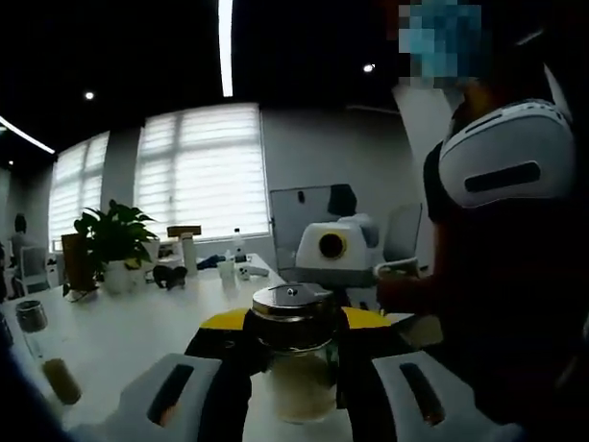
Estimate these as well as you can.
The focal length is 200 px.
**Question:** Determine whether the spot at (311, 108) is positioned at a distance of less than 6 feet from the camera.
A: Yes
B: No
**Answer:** B

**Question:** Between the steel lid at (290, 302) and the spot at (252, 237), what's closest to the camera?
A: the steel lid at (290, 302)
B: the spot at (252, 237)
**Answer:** A

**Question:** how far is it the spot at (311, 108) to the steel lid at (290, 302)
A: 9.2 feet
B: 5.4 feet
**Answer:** A

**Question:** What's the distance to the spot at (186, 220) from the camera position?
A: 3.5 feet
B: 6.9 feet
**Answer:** B

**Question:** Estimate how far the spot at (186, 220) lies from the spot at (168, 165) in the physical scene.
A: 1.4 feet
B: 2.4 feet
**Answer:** B

